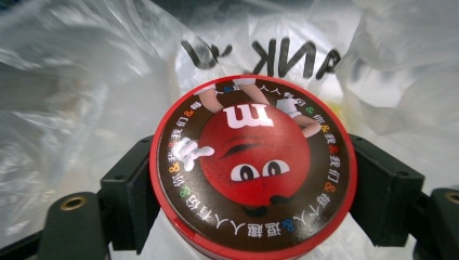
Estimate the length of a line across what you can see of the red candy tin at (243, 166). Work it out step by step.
Actual size ≈ 5.5 cm
Edge pixels: (151, 166), (355, 166)
Size in pixels = 355 - 151 = 204 px
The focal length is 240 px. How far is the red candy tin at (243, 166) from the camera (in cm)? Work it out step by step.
Distance from the camera = focal length × actual size / size in pixels = 240 × 5.5 / 204 = 6.5 cm
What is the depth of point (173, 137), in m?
0.067
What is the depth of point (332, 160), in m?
0.063
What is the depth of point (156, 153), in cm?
6.6
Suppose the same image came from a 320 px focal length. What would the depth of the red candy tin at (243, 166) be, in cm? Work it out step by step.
Distance from the camera = focal length × actual size / size in pixels = 320 × 5.5 / 204 = 8.6 cm
